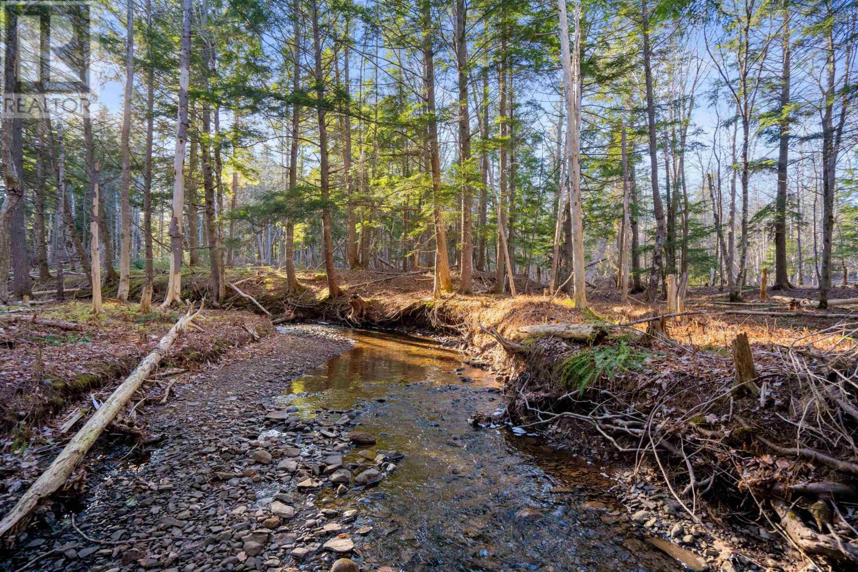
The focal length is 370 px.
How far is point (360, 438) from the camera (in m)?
5.359
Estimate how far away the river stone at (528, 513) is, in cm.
381.2
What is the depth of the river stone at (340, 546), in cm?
322.9
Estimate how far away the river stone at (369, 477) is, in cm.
436.3
